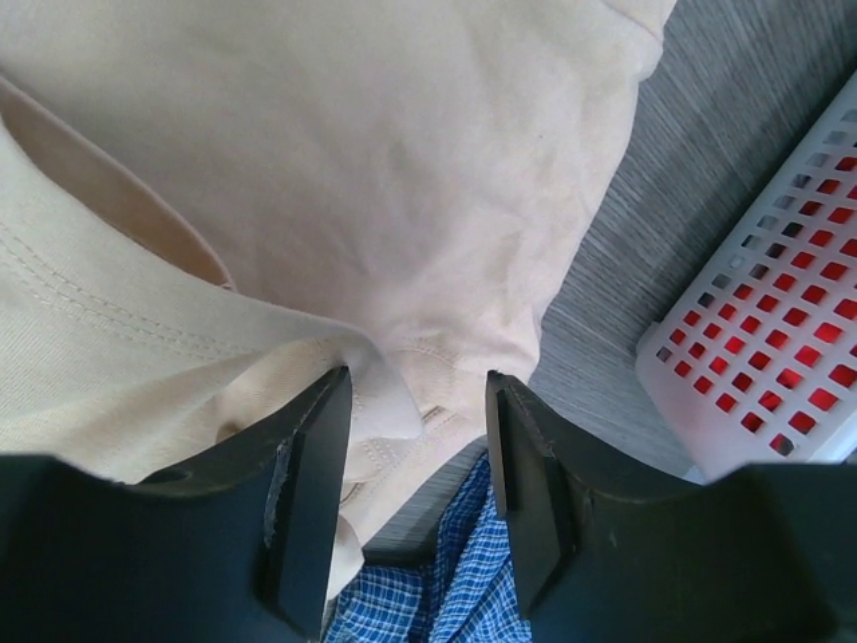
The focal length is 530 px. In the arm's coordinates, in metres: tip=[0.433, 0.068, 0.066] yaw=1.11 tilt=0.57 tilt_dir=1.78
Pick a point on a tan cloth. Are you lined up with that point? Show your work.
Tan cloth: at (394, 166)
Where the gripper would land: (364, 313)
Offset right in the picture ≈ 0.012 m
Offset up in the picture ≈ 0.050 m
Picture right, in the arm's axes = (cos(yaw), sin(yaw)) = (cos(1.11), sin(1.11)) = (0.445, 0.896)
Picture up, in the arm's axes = (-sin(yaw), cos(yaw)) = (-0.896, 0.445)
Move = offset right × picture right + offset up × picture up = 0.012 × (0.445, 0.896) + 0.050 × (-0.896, 0.445) = (-0.039, 0.033) m
Target = tip + move = (0.433, 0.068) + (-0.039, 0.033) = (0.394, 0.101) m
Length of the move = √((-0.039)² + 0.033²) = 0.051 m
Lined up (within 0.02 m)? 0.051 ≥ 0.02, so no
